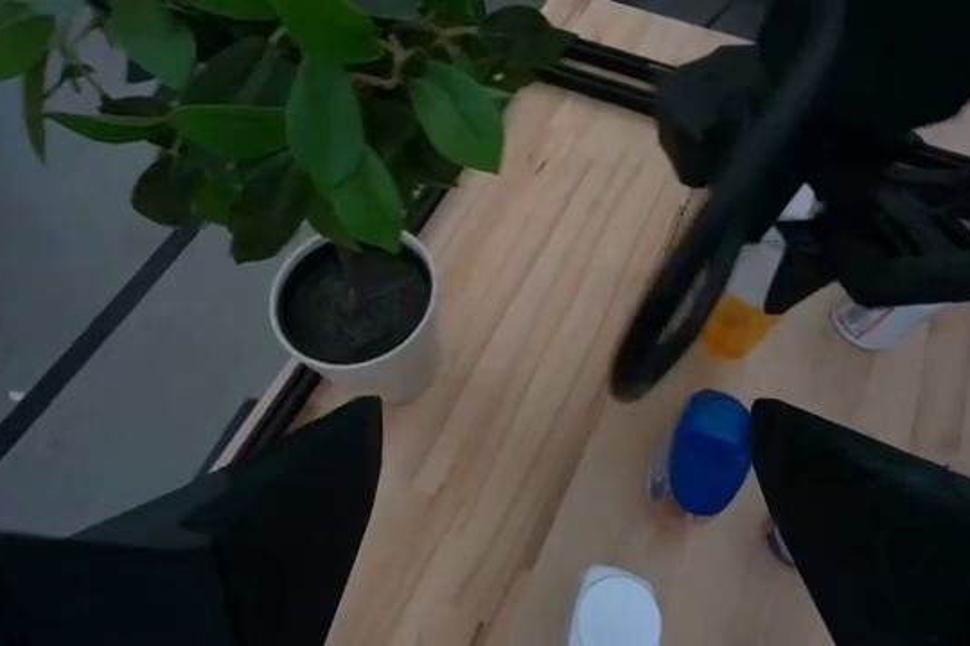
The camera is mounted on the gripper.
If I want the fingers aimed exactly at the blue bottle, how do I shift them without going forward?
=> Right by 77 mm and down by 114 mm.
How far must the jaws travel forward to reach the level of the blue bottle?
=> 155 mm.
